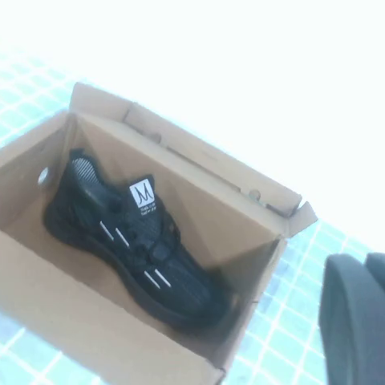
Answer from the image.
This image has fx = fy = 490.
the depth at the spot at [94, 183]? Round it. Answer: 0.61 m
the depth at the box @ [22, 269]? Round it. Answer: 0.46 m
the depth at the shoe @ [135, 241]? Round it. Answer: 0.57 m
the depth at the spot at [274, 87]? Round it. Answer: 0.73 m
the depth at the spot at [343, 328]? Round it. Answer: 0.08 m
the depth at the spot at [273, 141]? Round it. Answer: 0.78 m
